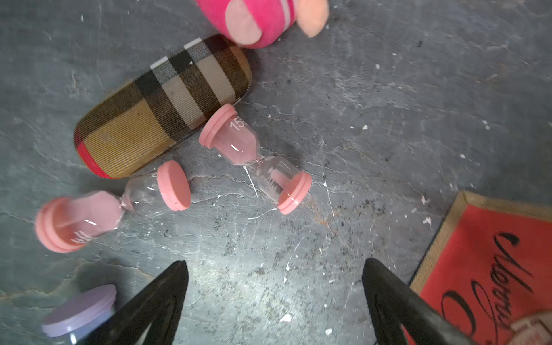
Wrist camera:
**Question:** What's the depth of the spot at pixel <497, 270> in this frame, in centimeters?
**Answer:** 17.9 centimeters or so.

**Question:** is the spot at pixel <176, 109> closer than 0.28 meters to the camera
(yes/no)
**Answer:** Yes

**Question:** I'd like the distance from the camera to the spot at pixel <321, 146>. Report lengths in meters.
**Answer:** Depth: 0.215 meters.

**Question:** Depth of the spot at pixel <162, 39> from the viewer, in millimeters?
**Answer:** Roughly 193 millimeters.

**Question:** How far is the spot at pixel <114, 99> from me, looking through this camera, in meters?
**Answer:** Depth: 0.159 meters.

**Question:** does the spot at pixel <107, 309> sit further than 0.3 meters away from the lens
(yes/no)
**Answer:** No

